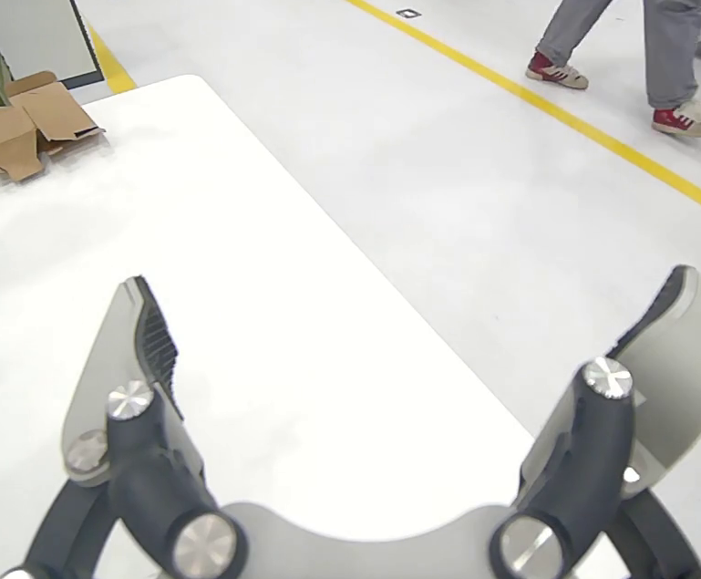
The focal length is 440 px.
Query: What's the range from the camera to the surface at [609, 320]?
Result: 1.176 m.
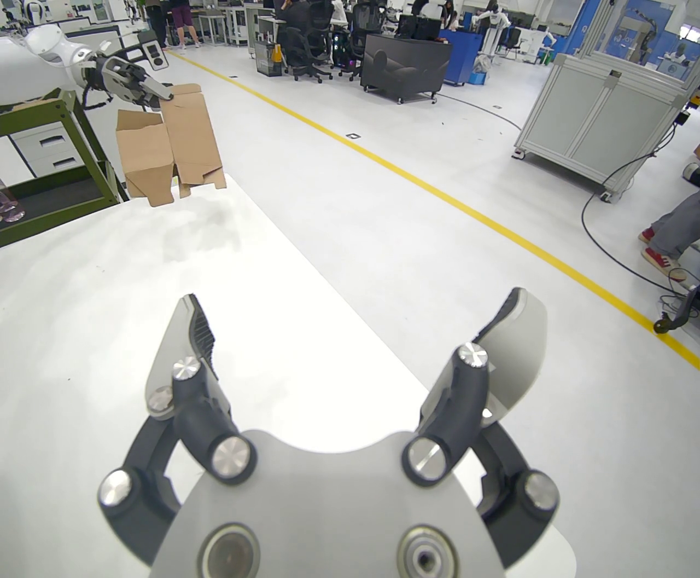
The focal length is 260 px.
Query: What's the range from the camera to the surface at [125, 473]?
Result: 0.061 m.
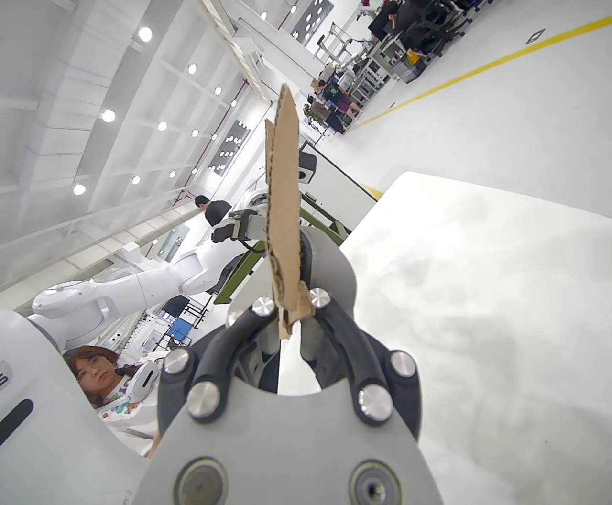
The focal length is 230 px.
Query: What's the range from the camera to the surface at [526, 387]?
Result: 0.182 m.
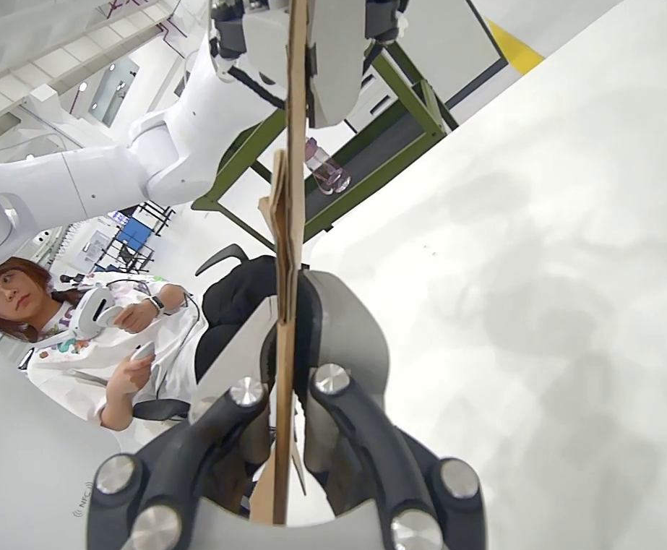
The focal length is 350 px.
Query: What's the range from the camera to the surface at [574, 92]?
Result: 0.398 m.
